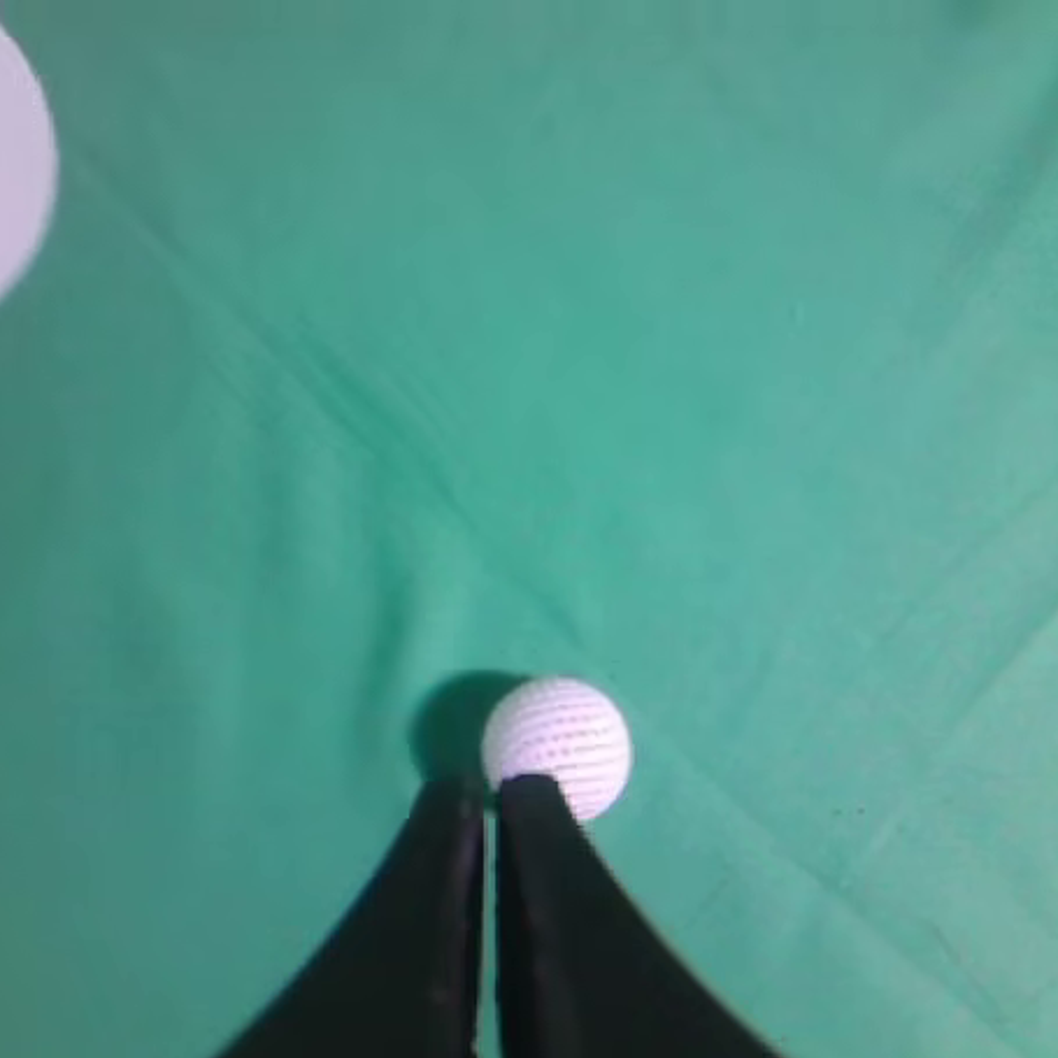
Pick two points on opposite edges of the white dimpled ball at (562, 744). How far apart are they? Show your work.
Actual span ≈ 4.0 cm
Edges: (491, 718), (629, 769)
Span in pixels = √((629 - 491)² + (769 - 718)²) = 147 px
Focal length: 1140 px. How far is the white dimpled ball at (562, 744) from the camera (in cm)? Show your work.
Distance from the camera = focal length · actual span / span in pixels = 1140 · 4.0 / 147 = 31.0 cm
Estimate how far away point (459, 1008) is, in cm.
7.6
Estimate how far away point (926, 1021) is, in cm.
32.1
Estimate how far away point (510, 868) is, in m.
0.10
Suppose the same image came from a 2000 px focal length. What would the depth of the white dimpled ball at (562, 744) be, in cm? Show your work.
Distance from the camera = focal length · actual span / span in pixels = 2000 · 4.0 / 147 = 54.4 cm
